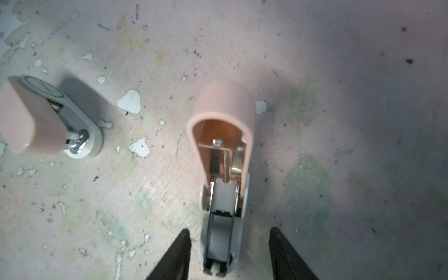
The stapler at <45, 125> sits 12.4 centimetres from the gripper's fingertips.
